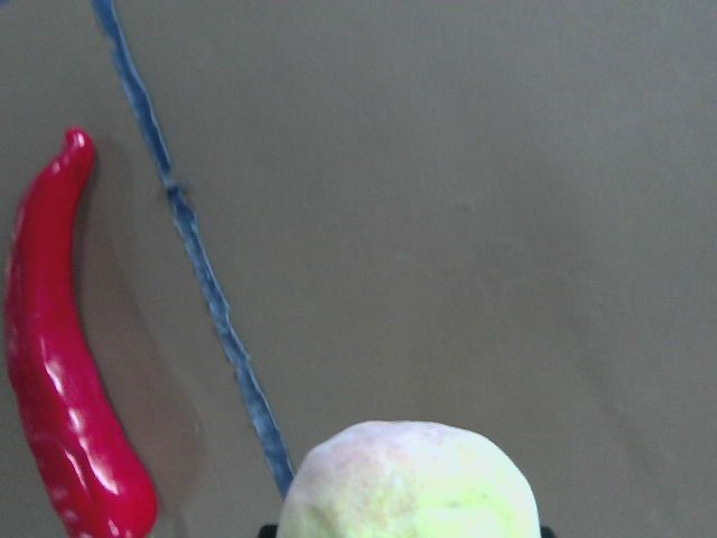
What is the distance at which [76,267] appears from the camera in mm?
227

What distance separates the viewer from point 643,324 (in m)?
0.19

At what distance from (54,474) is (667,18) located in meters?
0.29

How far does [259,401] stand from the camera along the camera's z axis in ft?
0.71

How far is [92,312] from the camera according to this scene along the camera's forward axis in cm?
22.6

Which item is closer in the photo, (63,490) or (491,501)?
(491,501)

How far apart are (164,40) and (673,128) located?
20.4 cm

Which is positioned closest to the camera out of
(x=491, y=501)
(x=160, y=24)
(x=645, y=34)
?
(x=491, y=501)

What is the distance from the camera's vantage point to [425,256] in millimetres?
203

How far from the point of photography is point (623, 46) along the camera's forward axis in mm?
190

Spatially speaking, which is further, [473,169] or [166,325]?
[166,325]

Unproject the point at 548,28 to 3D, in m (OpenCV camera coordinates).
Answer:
(0.071, -0.090, 0.194)

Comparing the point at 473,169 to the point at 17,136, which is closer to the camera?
the point at 473,169

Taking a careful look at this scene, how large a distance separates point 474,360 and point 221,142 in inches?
5.33

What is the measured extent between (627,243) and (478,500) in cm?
11.1

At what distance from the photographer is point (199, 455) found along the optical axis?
0.721 ft

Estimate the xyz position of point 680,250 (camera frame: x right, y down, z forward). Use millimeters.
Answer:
(117, -6, 189)

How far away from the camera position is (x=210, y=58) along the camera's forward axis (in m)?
0.21

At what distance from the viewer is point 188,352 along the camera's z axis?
0.22 m

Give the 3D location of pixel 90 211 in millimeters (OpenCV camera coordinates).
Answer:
(-117, -24, 225)

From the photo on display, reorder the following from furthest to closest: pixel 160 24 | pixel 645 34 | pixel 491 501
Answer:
1. pixel 160 24
2. pixel 645 34
3. pixel 491 501

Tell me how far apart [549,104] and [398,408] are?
0.13 meters

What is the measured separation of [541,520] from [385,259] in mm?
117
